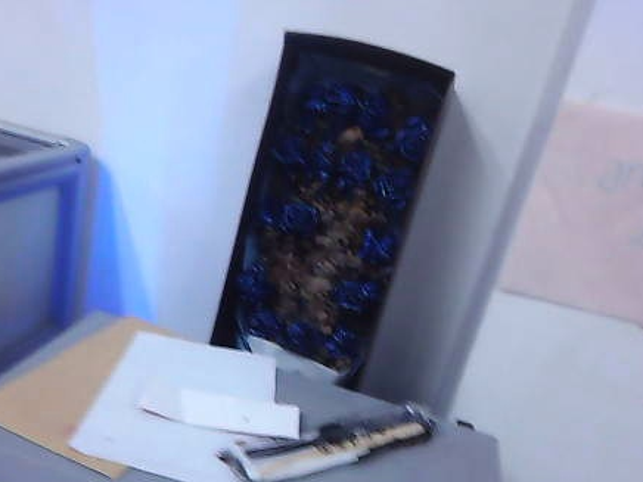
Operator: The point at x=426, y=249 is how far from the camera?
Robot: 37.3in, roughly.
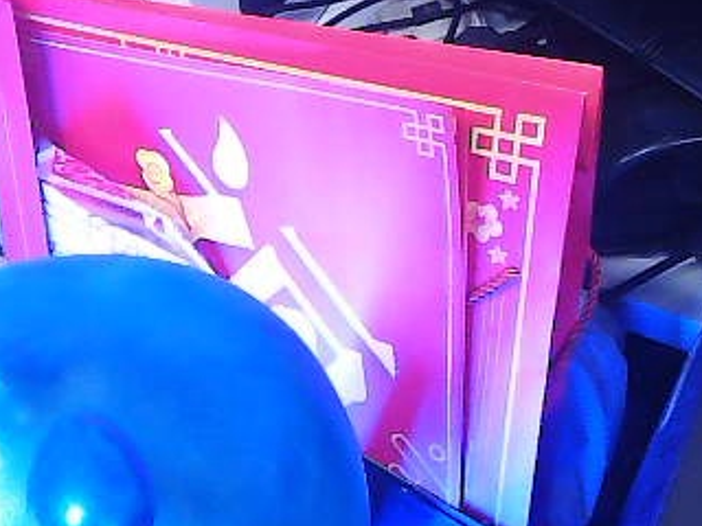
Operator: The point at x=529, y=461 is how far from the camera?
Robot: 20.4in, roughly.
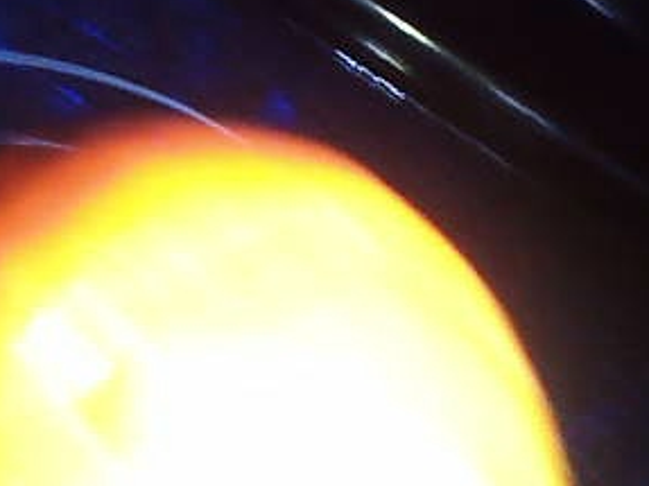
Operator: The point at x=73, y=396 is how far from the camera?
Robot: 3.3in, roughly.
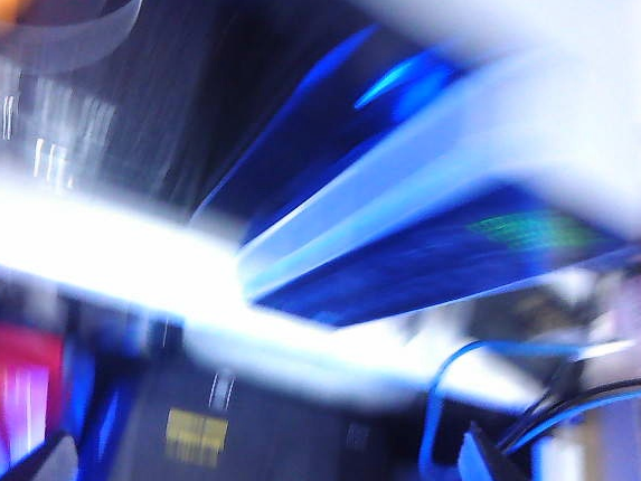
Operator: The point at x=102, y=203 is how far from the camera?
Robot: 11.8in, roughly.
